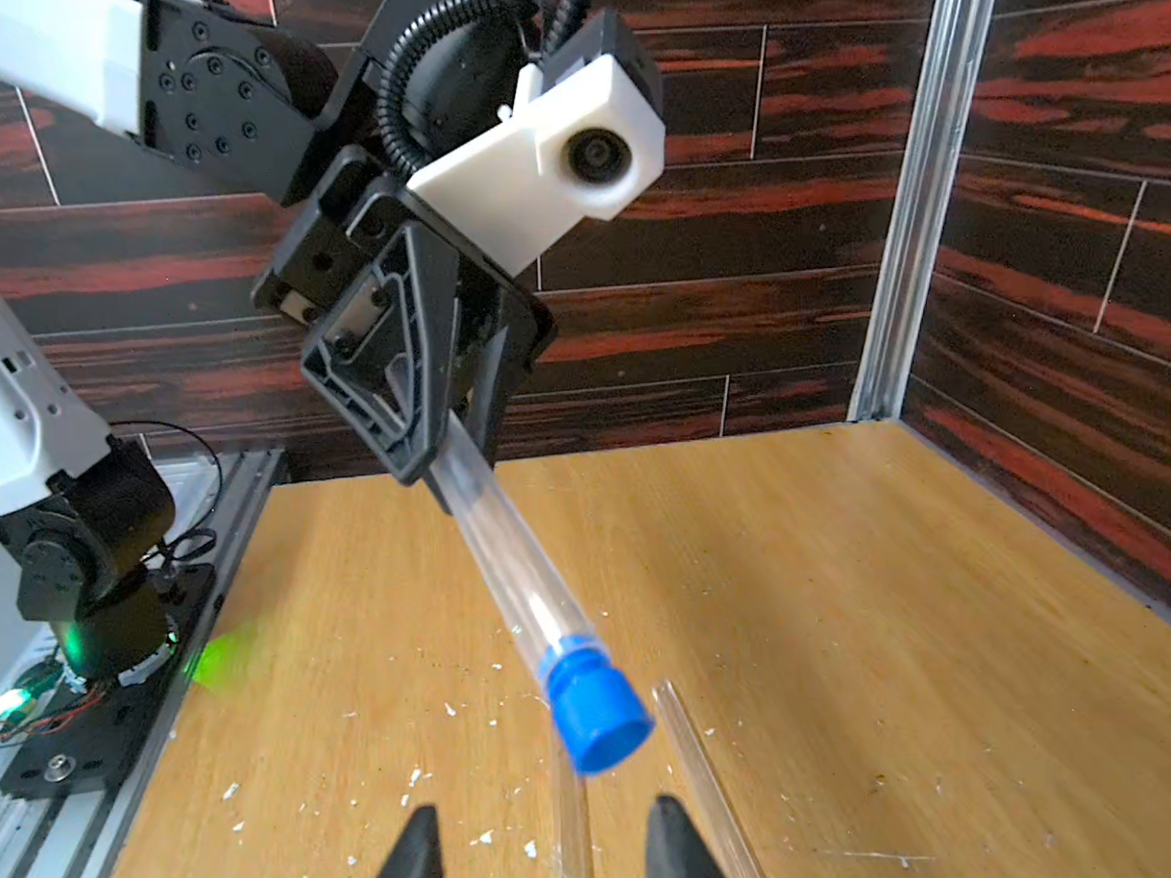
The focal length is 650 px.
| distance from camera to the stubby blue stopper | 11.6 centimetres. |
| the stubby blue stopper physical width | 1.5 centimetres. |
